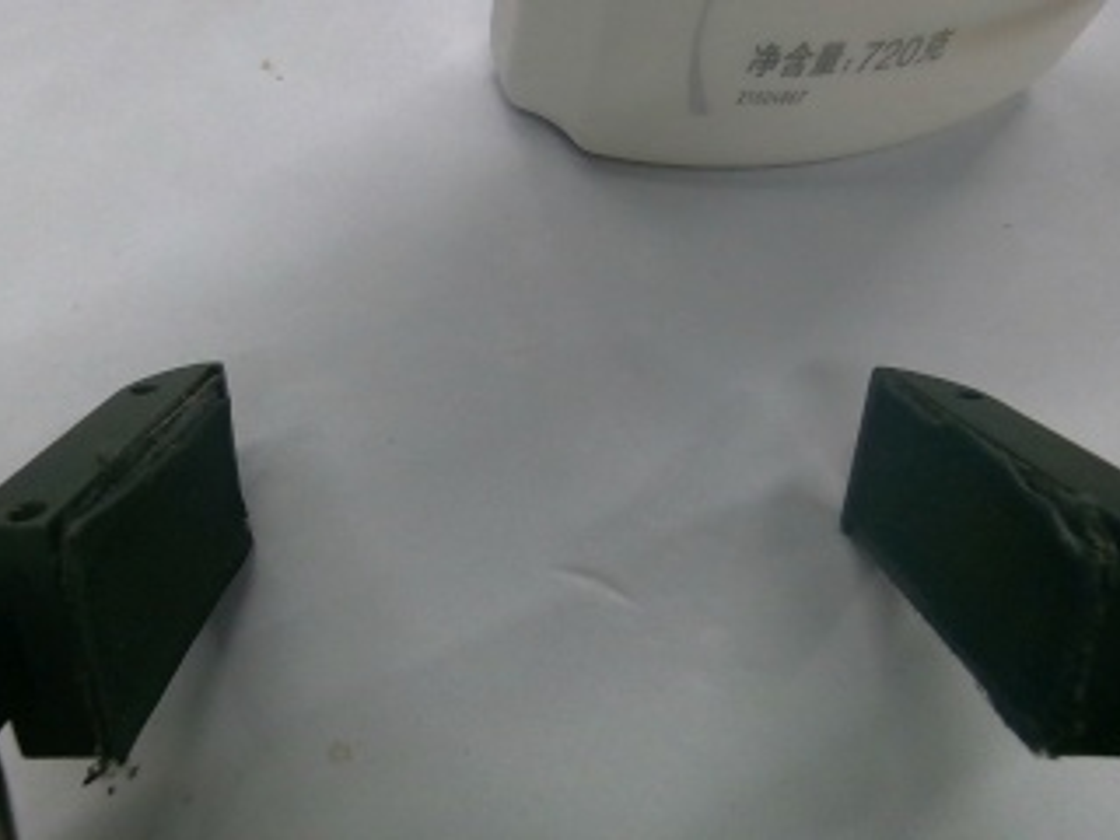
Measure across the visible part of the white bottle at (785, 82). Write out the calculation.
Real span ≈ 8.9 cm
Endpoints: (502, 82), (1030, 82)
Span in pixels = 1030 − 502 = 528 px
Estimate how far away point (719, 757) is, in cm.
9.2
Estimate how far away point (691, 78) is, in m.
0.11
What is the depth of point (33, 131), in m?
0.13
